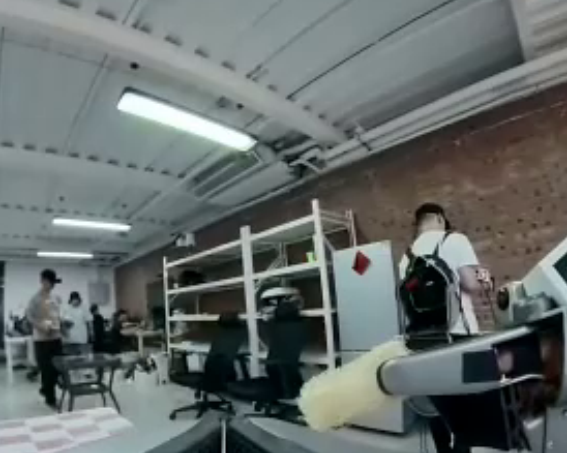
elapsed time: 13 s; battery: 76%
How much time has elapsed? The elapsed time is 13 s.
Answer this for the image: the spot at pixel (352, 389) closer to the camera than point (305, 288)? Yes
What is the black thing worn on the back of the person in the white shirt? It is a backpack.
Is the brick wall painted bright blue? No, the brick wall is reddish-brown.
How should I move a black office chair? Roll it gently on its wheels.
